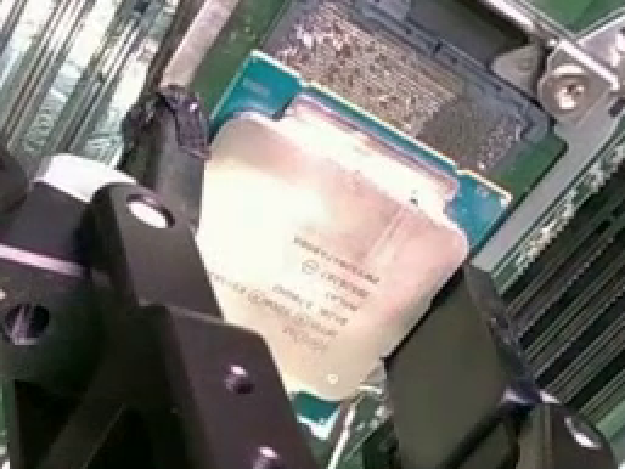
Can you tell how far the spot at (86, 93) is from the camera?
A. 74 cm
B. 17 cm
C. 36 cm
B.
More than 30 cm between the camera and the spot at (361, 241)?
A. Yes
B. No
B.
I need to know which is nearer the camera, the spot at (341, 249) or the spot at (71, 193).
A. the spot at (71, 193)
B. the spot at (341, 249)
A.
